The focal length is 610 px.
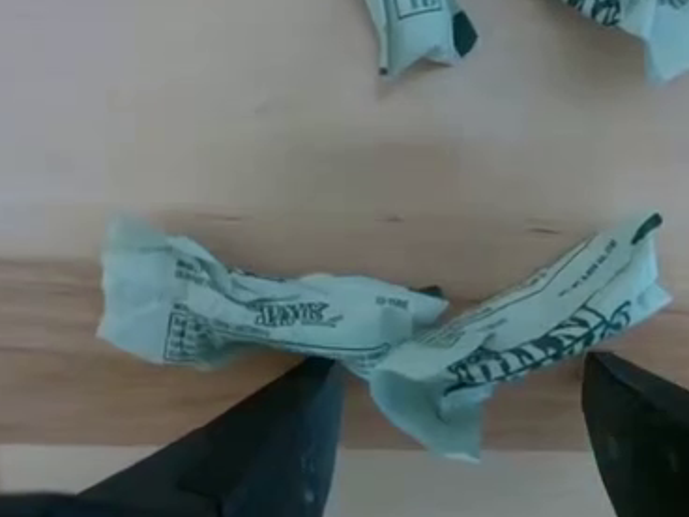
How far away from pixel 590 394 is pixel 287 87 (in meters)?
0.072

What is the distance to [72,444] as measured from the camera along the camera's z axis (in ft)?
0.367

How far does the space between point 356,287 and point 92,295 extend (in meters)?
0.046

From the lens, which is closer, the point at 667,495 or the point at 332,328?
the point at 667,495

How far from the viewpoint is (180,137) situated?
0.337 feet

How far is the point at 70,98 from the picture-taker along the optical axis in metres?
0.103

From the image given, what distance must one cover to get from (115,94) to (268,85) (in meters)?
0.025

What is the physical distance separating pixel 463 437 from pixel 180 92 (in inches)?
2.90

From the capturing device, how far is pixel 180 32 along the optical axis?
0.329 feet

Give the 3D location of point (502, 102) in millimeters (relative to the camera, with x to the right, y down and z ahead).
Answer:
(26, -26, 99)

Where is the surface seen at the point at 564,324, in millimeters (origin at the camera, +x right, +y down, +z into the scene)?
(35, 11, 94)

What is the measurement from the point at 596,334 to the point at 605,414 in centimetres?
1.3

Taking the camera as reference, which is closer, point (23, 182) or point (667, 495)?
point (667, 495)

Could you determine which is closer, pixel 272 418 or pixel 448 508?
pixel 272 418

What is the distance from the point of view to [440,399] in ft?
0.319

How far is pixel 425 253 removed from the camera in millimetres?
103

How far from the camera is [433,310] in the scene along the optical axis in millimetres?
100

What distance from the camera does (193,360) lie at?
0.335ft

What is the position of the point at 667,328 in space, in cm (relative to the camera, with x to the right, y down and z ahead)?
(5.8, 1.3, 10.3)

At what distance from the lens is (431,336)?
99mm

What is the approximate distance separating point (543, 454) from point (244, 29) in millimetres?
90
